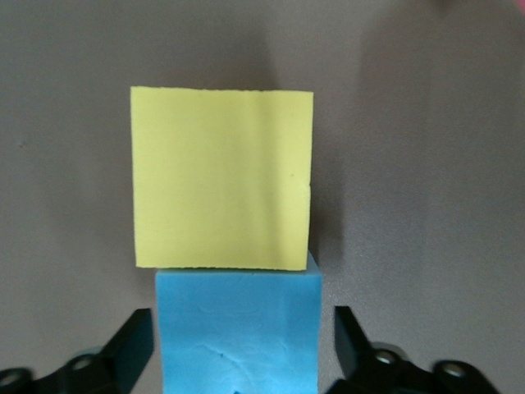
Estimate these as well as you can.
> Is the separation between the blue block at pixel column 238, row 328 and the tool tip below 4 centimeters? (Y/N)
N
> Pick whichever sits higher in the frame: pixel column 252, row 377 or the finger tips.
The finger tips are higher in the frame.
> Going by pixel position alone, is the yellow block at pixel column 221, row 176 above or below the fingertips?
In the shot, the yellow block at pixel column 221, row 176 is above the fingertips.
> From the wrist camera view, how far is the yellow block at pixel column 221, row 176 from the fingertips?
That's about 8.7 centimeters.
